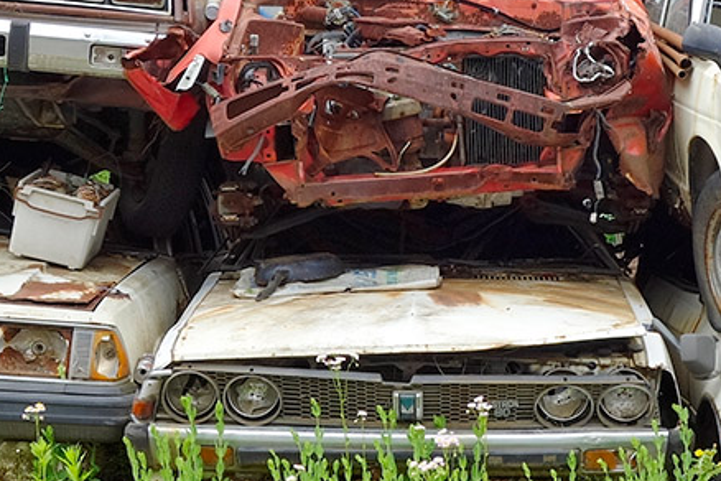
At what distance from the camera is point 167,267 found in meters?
5.89

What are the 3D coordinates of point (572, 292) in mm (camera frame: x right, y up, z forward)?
(846, -207, 5089)

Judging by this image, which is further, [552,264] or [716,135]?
[552,264]

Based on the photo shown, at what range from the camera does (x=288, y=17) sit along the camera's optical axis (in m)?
5.42

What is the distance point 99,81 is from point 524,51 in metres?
1.84

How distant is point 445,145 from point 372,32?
59 cm

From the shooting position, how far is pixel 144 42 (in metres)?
5.37

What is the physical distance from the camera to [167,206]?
608 centimetres

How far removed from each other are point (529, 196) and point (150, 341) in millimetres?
1746

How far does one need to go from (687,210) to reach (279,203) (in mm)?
1806

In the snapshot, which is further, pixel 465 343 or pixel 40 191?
pixel 40 191

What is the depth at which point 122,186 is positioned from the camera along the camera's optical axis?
20.0 feet

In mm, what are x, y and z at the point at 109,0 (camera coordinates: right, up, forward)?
(-1078, 1031, 5538)

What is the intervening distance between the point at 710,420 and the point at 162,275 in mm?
2446

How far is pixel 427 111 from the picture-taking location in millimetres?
5179

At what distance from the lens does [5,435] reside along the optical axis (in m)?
4.68

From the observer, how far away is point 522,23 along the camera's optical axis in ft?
17.6

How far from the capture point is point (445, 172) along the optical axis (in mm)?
5120

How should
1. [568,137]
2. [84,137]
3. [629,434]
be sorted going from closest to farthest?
[629,434] → [568,137] → [84,137]

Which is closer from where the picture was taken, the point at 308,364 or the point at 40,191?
the point at 308,364

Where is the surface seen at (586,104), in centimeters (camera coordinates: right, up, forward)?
(89, 53, 496)

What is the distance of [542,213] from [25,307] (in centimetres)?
231

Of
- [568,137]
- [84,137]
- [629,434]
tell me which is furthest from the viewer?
[84,137]
